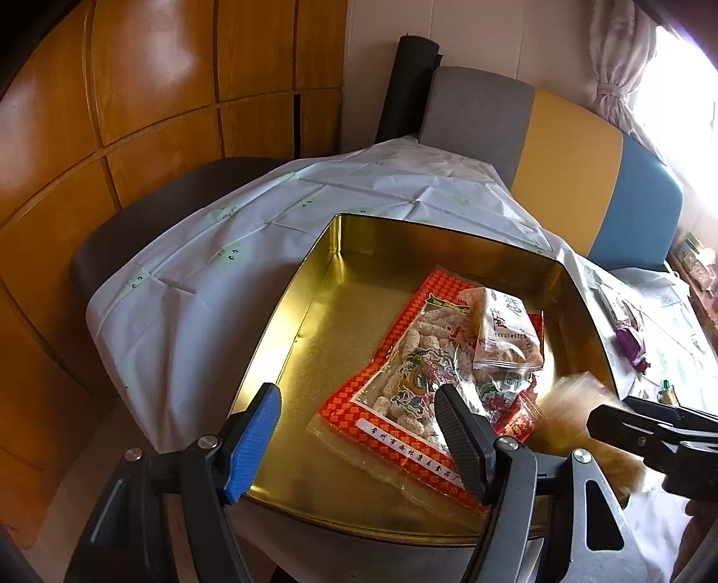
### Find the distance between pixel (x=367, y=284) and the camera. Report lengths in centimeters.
28 cm

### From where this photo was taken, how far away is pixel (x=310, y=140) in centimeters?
102 cm

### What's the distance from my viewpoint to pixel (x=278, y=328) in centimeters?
19 cm

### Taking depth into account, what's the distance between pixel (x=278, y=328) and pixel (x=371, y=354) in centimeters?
8 cm

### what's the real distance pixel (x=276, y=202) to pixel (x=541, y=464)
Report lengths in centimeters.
45 cm

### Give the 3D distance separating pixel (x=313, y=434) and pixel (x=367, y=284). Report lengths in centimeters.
16 cm

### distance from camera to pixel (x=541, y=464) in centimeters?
6 cm

